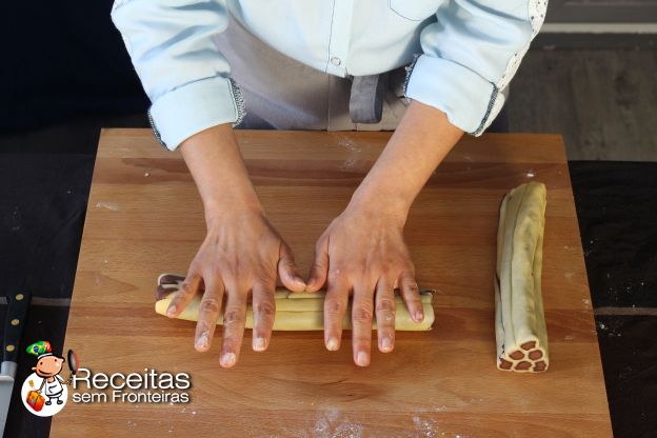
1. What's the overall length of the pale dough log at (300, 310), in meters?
0.30
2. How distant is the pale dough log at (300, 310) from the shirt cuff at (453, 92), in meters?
0.29
